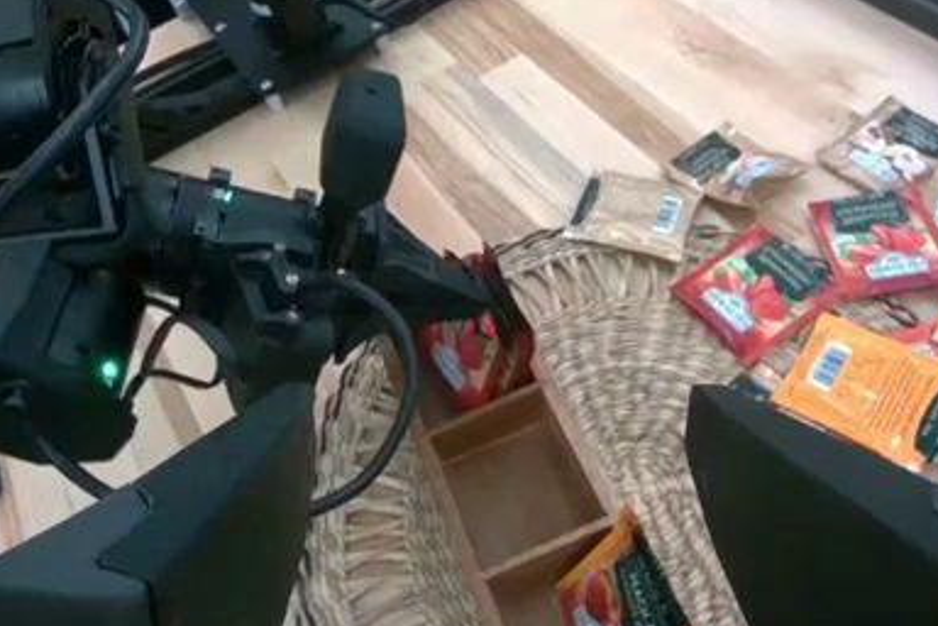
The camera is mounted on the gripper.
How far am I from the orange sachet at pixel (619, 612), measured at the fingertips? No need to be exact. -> 0.27 m.
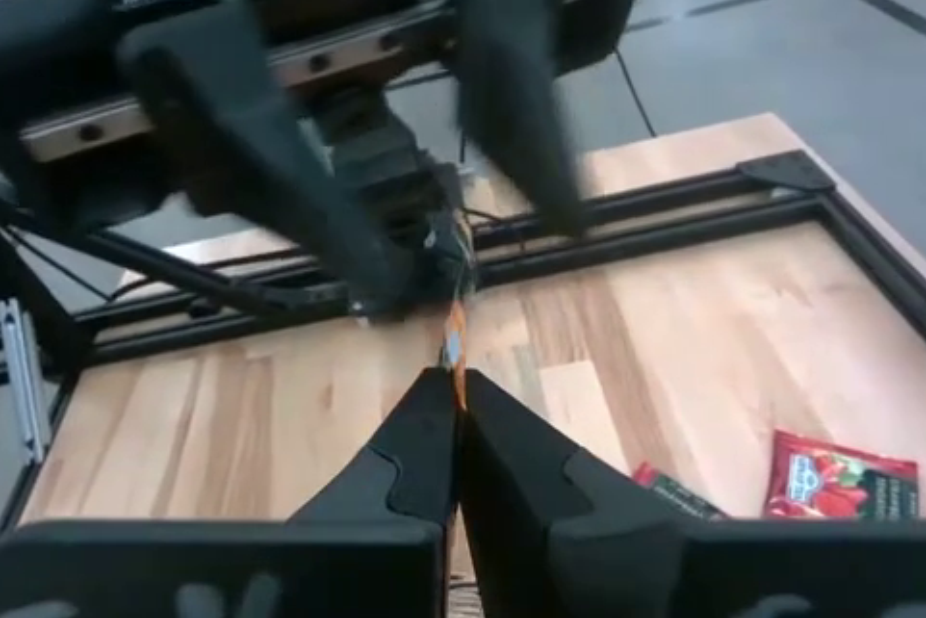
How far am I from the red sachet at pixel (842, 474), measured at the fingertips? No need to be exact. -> 0.40 m.
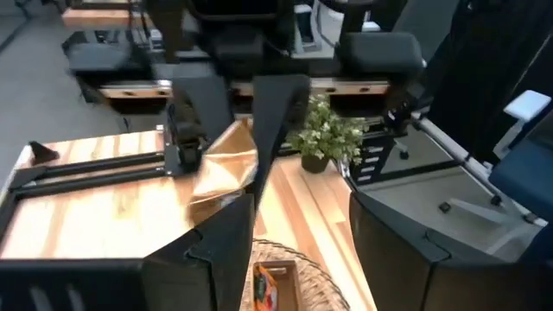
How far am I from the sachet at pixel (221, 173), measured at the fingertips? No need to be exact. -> 0.04 m.
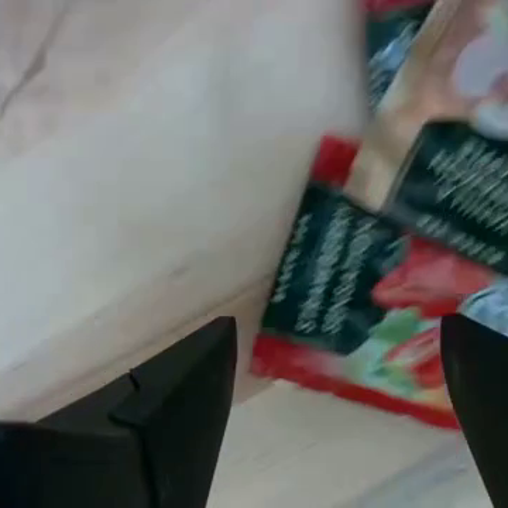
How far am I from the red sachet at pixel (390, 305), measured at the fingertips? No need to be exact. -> 0.02 m.
